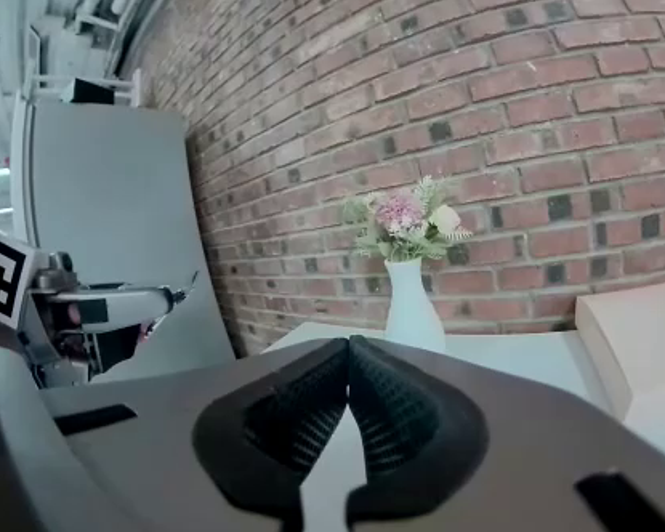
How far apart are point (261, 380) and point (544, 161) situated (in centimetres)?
49.7

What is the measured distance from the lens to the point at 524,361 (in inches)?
13.56

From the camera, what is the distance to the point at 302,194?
1.991ft

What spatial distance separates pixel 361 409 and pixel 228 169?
0.838 m

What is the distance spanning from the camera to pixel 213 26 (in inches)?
23.92

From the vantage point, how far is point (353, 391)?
0.358ft

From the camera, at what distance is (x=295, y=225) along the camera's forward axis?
25.58 inches

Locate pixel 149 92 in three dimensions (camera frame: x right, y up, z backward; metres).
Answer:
(-1.119, 0.973, -1.017)

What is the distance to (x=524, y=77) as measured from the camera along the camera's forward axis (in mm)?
269

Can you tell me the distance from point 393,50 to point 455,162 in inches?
10.81

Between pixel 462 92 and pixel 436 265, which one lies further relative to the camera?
pixel 436 265

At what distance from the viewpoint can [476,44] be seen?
28.5 centimetres

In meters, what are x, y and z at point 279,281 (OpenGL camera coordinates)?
(-0.164, -0.049, -0.757)

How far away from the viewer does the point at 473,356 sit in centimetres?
40.8

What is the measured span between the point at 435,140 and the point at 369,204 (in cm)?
18.8

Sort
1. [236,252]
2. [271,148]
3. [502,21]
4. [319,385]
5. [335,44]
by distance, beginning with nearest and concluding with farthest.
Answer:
[319,385] < [502,21] < [335,44] < [271,148] < [236,252]

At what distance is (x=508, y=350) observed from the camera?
1.269 feet

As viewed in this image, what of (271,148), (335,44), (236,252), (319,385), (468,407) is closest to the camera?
(468,407)

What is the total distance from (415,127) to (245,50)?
628mm

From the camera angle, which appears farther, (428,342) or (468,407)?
(428,342)

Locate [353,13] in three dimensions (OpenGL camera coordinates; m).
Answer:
(0.042, 0.572, -0.371)

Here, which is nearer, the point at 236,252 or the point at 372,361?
the point at 372,361

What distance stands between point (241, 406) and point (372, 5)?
67.8cm
